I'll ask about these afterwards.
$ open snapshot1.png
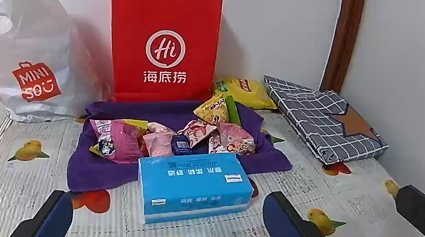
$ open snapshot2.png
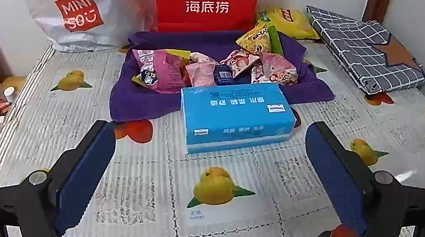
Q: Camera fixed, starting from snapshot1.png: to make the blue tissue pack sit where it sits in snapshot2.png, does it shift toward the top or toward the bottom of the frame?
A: Toward the top
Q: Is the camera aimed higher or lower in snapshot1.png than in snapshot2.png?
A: Higher
